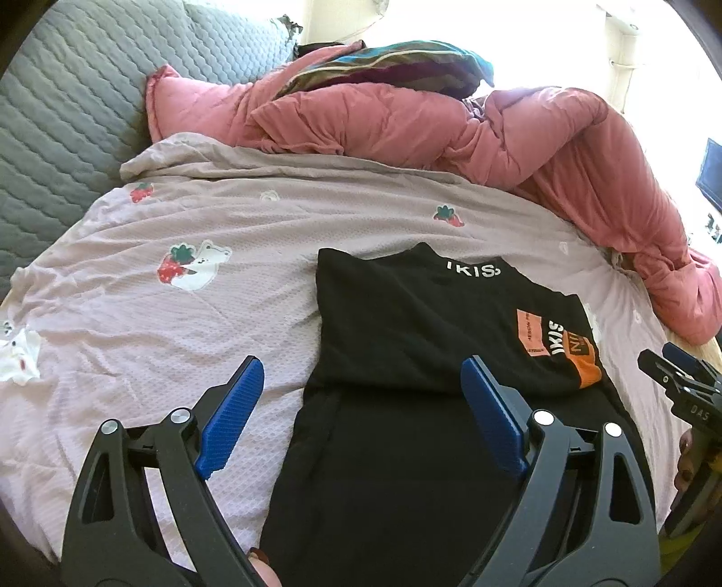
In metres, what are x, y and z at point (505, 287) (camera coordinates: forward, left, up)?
(0.352, -0.203, 0.001)

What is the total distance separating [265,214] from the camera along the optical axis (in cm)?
38.9

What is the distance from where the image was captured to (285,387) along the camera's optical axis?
8.44 inches

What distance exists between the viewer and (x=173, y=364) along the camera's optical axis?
0.668ft

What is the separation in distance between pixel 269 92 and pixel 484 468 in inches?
30.51

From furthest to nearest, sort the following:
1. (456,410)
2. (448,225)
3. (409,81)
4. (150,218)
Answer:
(409,81)
(448,225)
(150,218)
(456,410)

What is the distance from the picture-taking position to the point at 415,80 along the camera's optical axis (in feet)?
1.643

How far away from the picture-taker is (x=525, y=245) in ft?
1.498

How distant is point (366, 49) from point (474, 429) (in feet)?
2.680

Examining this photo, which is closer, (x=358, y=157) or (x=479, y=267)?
(x=479, y=267)

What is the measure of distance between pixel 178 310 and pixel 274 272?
121mm

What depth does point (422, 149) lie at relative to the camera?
51.3cm

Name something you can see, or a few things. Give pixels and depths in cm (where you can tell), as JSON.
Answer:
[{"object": "pale pink sheet", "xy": [136, 325], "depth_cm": 22.1}, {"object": "striped cloth", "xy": [388, 68], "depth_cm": 48.1}, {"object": "grey quilted headboard", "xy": [68, 113]}]

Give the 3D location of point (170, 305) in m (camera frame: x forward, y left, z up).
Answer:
(0.252, 0.206, -0.019)

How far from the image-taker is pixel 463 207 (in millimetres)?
527

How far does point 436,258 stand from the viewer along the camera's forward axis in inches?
14.51

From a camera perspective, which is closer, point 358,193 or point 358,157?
point 358,193

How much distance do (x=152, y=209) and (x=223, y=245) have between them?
18.4cm
